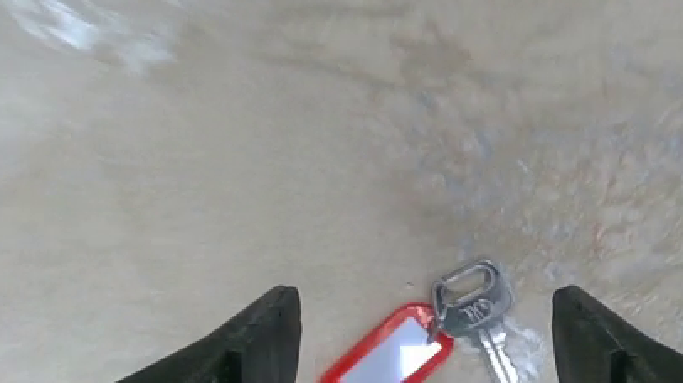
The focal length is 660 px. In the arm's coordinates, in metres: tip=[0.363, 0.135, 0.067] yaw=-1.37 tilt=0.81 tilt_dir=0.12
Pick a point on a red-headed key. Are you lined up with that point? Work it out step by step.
Red-headed key: at (387, 368)
Where the gripper would land if lowered vertically: (415, 268)
Offset right in the picture ≈ -0.009 m
Offset up in the picture ≈ -0.031 m
Picture right, in the arm's axes = (cos(yaw), sin(yaw)) = (cos(-1.37), sin(-1.37)) = (0.199, -0.980)
Picture up, in the arm's axes = (-sin(yaw), cos(yaw)) = (0.980, 0.199)
Move = offset right × picture right + offset up × picture up = -0.009 × (0.199, -0.980) + (-0.031) × (0.980, 0.199) = (-0.032, 0.003) m
New position = tip + move = (0.363, 0.135) + (-0.032, 0.003) = (0.331, 0.138) m
Length of the move = √((-0.032)² + 0.003²) = 0.032 m
Lined up (within 0.02 m)? 0.032 ≥ 0.02, so no
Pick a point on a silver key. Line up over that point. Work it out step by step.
Silver key: at (485, 323)
Where the gripper would land if lowered vertically: (415, 268)
Offset right in the picture ≈ 0.021 m
Offset up in the picture ≈ -0.018 m
Picture right, in the arm's axes = (cos(yaw), sin(yaw)) = (cos(-1.37), sin(-1.37)) = (0.199, -0.980)
Picture up, in the arm's axes = (-sin(yaw), cos(yaw)) = (0.980, 0.199)
Move = offset right × picture right + offset up × picture up = 0.021 × (0.199, -0.980) + (-0.018) × (0.980, 0.199) = (-0.013, -0.024) m
New position = tip + move = (0.363, 0.135) + (-0.013, -0.024) = (0.350, 0.111) m
Length of the move = √((-0.013)² + (-0.024)²) = 0.027 m
Lined up before moving (within 0.02 m)? 0.027 ≥ 0.02, so no
